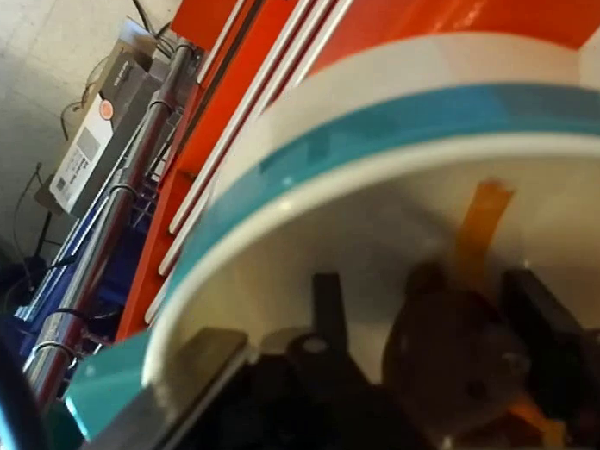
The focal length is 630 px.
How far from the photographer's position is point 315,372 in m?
0.11

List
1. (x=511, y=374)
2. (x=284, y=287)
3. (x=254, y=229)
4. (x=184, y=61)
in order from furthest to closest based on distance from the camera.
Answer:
1. (x=184, y=61)
2. (x=284, y=287)
3. (x=511, y=374)
4. (x=254, y=229)

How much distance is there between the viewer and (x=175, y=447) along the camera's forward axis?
0.09 m

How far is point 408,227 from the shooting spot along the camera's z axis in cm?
16.2

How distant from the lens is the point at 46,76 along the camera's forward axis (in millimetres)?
1209

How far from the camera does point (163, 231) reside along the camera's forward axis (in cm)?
46.9

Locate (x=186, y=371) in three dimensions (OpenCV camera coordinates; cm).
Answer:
(-2.0, 2.6, 11.3)

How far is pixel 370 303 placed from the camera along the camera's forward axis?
0.579 ft

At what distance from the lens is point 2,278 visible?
133.5 centimetres

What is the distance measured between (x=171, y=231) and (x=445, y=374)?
1.117 feet

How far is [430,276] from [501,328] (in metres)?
0.03

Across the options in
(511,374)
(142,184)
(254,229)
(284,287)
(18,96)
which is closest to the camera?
(254,229)

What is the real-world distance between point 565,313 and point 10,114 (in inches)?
50.92

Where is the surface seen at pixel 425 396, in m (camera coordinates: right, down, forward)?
(0.029, 0.040, 0.146)

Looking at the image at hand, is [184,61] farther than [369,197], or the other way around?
[184,61]

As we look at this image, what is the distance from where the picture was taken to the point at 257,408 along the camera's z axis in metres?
0.12

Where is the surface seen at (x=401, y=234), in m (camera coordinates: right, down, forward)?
(0.026, 0.003, 0.163)

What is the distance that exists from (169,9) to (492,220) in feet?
3.57

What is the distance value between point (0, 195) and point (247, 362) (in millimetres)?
1385

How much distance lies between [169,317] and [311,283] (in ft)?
0.17

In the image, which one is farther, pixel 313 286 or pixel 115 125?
pixel 115 125

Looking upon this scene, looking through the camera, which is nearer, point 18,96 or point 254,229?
point 254,229

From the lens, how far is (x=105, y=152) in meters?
1.06
